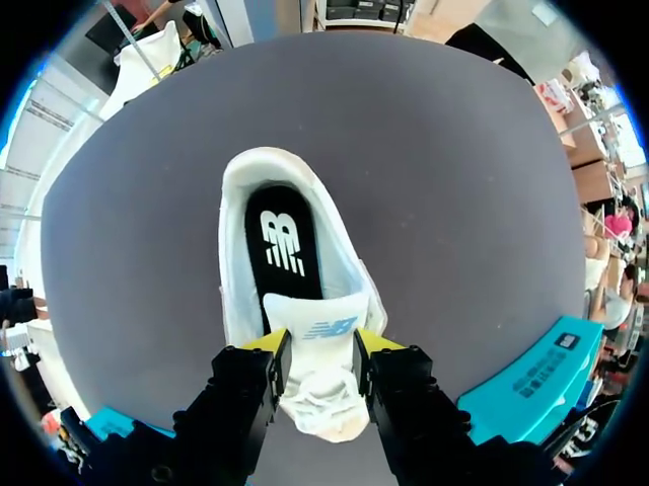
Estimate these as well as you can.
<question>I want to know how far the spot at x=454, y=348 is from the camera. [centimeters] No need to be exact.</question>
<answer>22 centimeters.</answer>
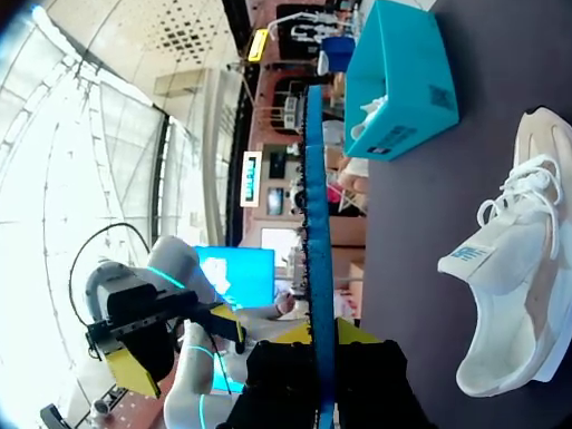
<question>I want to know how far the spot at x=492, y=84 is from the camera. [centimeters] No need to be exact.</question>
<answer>20 centimeters.</answer>
